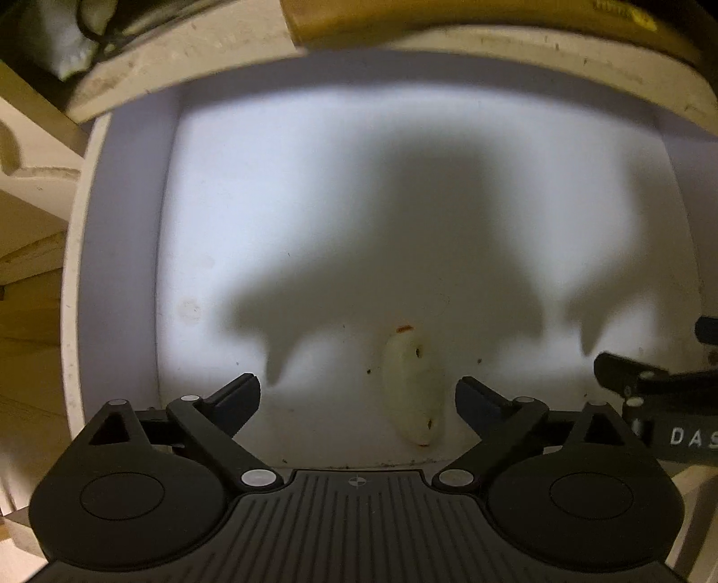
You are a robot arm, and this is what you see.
How far does the drawer at (x=278, y=215) lie from the point of view of this shot? Roughly is fine.

About 7in.

In the actual world, pixel (x=510, y=64) is how far from the drawer at (x=278, y=215)? Roughly is fine.

About 8in.

From where the camera stands, is pixel (x=96, y=351) or pixel (x=413, y=272) closer?

Pixel (x=96, y=351).

How much distance lies between pixel (x=413, y=272) and pixel (x=87, y=251), point to point? Roughly is fine.

About 7in.

hey which is further back, pixel (x=172, y=104) or pixel (x=87, y=251)

Pixel (x=172, y=104).

How far off is pixel (x=426, y=114) from whoever took this picture? Roughly is fine.

About 7in.

Camera distance of pixel (x=532, y=257)? Roughly is fine.

About 7in.

